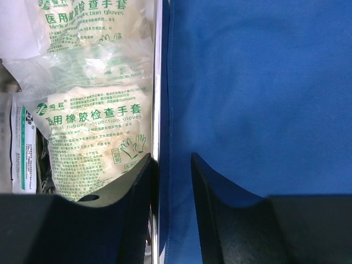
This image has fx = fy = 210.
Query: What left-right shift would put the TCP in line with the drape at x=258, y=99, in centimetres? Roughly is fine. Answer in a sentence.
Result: The off-center distance of the drape at x=258, y=99 from the gripper centerline is 6 centimetres to the right.
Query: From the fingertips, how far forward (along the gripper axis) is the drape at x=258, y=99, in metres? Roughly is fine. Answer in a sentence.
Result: The approach depth from the fingertips to the drape at x=258, y=99 is about 0.03 metres.
